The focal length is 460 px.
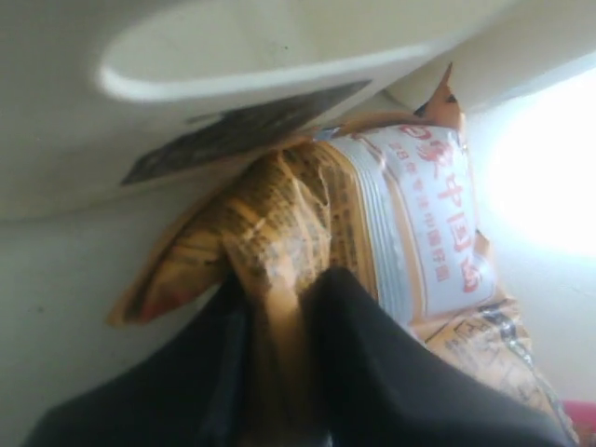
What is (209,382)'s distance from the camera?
66mm

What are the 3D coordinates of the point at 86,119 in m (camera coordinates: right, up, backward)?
(-0.035, 0.014, -0.077)

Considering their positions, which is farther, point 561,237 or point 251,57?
point 561,237

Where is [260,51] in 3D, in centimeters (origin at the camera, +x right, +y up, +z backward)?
(-1.5, 6.4, -19.4)

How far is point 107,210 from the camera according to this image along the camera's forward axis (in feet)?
0.50

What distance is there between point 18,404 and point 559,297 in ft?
0.83

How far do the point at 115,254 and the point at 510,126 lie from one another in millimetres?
235

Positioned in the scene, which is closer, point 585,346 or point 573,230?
point 585,346

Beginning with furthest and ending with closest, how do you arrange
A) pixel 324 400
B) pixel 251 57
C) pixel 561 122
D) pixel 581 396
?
pixel 561 122 → pixel 581 396 → pixel 251 57 → pixel 324 400

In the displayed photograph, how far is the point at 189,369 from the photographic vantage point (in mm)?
71

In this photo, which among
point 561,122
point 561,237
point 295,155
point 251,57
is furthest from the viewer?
point 561,122

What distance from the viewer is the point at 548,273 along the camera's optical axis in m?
0.26

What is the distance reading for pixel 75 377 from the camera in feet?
0.45

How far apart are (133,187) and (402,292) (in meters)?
0.09

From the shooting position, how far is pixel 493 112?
27.3cm

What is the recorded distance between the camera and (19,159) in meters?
0.09

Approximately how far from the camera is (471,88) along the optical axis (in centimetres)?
20.9

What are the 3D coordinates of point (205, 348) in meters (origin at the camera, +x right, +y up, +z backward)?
(-0.015, -0.024, -0.075)

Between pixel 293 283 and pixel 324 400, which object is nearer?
pixel 324 400

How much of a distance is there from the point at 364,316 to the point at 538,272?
0.20m

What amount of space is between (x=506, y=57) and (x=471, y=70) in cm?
1.5

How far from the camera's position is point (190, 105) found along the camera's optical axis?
8.6 centimetres

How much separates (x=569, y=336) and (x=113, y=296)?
233 mm
